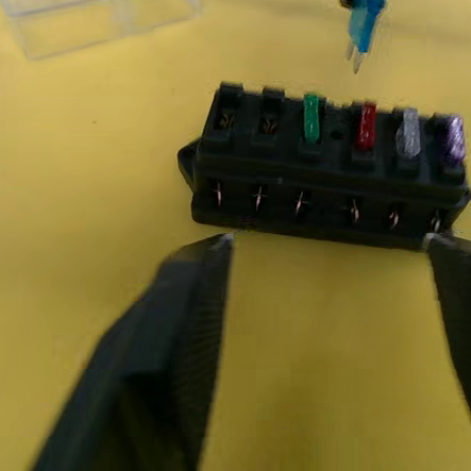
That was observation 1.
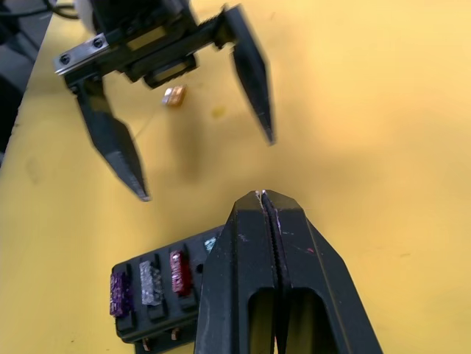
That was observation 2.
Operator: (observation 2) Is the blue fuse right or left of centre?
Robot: left
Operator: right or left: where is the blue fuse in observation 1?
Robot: right
